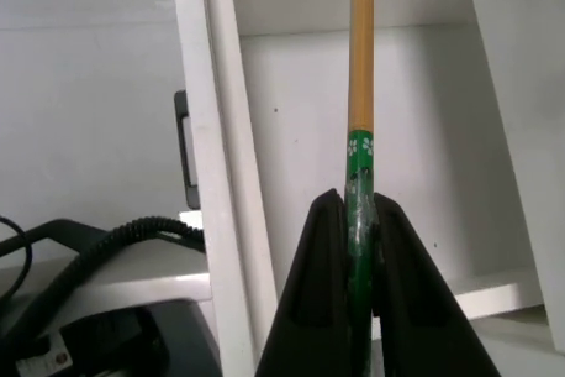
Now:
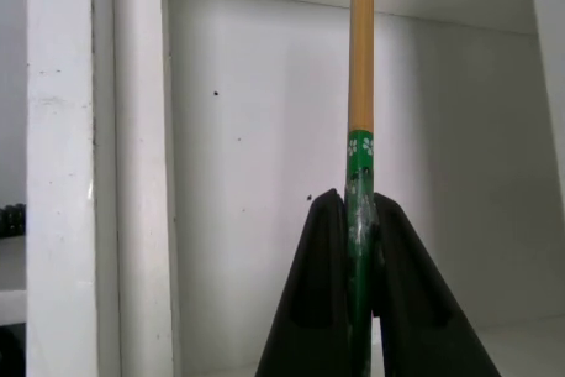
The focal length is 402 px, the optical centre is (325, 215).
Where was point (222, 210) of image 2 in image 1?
[291, 196]
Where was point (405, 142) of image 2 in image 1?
[425, 126]
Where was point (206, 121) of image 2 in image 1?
[272, 132]
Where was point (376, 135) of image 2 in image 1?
[401, 124]
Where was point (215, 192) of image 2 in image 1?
[284, 183]
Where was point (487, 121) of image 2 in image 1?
[495, 99]
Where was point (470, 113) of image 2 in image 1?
[479, 94]
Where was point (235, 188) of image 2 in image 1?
[298, 178]
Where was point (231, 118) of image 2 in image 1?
[289, 127]
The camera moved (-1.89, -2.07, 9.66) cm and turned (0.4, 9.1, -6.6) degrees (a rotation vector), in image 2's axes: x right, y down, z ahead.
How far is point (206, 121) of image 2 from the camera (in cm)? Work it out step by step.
In image 1: (272, 132)
Lens distortion: small
With the camera's turn undone = (272, 132) rotated by (-0.4, -9.1, 6.6) degrees = (216, 123)
Shift in x = 216 − 206 = 10 px
Pixels from centre = 216 − 325 = -109 px
Depth = (focal length × move right − pixels from centre × move ahead) ÷ shift = (402 × (-1.89) − (-109) × 9.66) ÷ 10 = (-759.78 − (-1052.94)) ÷ 10 = 293.16 ÷ 10 = 29.3 cm
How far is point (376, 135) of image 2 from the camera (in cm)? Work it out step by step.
In image 1: (401, 124)
Lens distortion: small
With the camera's turn undone = (401, 124) rotated by (-0.4, -9.1, 6.6) degrees = (346, 134)
Shift in x = 346 − 376 = -30 px
Pixels from centre = 346 − 325 = 21 px
Depth = (focal length × move right − pixels from centre × move ahead) ÷ shift = (402 × (-1.89) − 21 × 9.66) ÷ (-30) = (-759.78 − 202.86) ÷ (-30) = -962.64 ÷ (-30) = 32.1 cm
